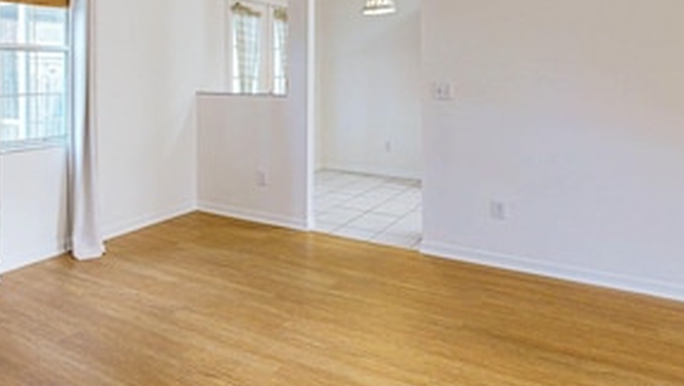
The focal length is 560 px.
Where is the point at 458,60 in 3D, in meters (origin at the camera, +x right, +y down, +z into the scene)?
(0.75, -0.95, 4.23)

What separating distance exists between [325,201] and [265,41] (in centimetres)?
211

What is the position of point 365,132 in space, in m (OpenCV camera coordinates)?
(0.23, -0.85, 7.98)

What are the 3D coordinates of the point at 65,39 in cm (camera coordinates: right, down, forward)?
(-193, -108, 349)

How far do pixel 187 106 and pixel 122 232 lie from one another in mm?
1372

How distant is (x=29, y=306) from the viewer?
283cm

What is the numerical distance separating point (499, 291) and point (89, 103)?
113 inches

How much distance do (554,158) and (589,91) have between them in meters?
0.46

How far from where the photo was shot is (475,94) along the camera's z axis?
423 cm

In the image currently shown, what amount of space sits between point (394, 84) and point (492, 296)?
175 inches

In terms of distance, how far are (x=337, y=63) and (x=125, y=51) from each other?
4.27 meters

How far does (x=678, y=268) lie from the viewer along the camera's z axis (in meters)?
3.97

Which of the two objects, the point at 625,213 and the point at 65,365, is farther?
the point at 625,213

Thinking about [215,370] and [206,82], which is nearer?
[215,370]

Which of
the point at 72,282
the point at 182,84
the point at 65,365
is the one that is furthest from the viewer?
the point at 182,84

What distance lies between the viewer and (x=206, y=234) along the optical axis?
14.8 ft

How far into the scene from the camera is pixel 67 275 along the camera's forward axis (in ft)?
11.0

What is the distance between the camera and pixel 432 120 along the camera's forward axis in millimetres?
4368

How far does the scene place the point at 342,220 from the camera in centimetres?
537

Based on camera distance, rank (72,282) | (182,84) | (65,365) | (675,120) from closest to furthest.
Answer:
(65,365) < (72,282) < (675,120) < (182,84)

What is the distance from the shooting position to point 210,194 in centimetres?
528

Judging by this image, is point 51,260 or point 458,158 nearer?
point 51,260

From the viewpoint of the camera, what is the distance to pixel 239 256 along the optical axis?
13.3 feet
